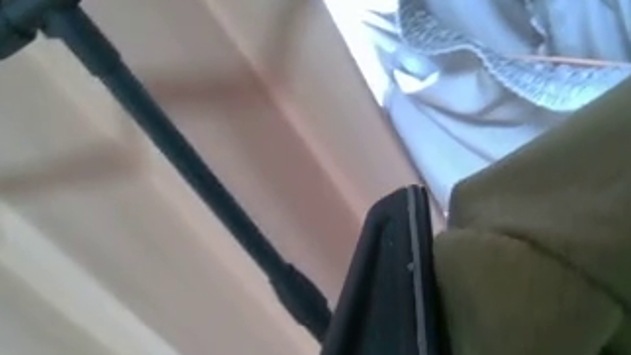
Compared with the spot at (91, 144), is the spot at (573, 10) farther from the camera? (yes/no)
no

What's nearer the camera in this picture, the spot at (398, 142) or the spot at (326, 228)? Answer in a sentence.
Looking at the spot at (398, 142) and the spot at (326, 228), the camera sits closer to the spot at (398, 142).

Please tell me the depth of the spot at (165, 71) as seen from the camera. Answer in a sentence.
Along the camera's viewing axis, the spot at (165, 71) is 25.8 inches out.

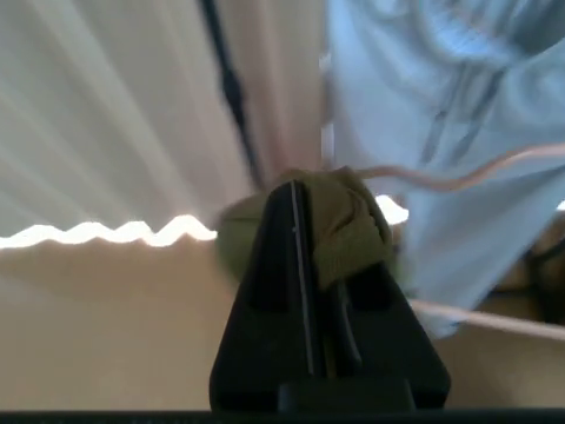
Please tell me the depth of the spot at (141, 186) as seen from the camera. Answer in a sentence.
Along the camera's viewing axis, the spot at (141, 186) is 45.1 inches out.

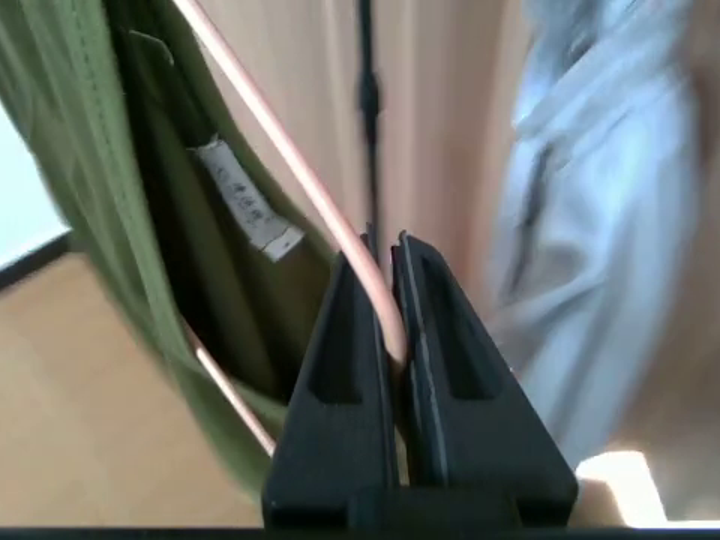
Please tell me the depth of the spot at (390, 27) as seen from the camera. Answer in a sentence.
Along the camera's viewing axis, the spot at (390, 27) is 28.2 inches out.

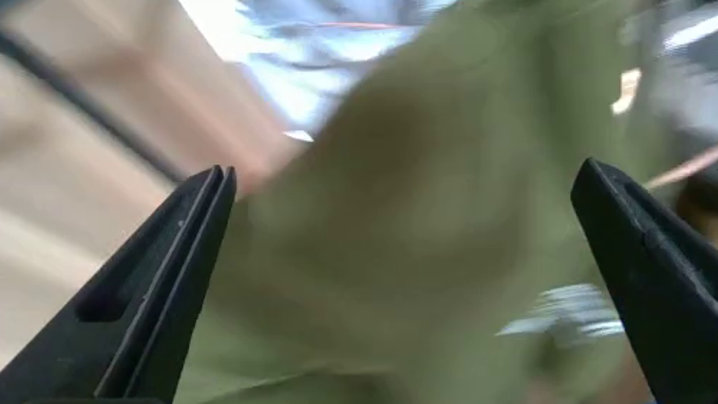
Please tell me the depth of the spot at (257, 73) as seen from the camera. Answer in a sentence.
Along the camera's viewing axis, the spot at (257, 73) is 26.1 inches out.

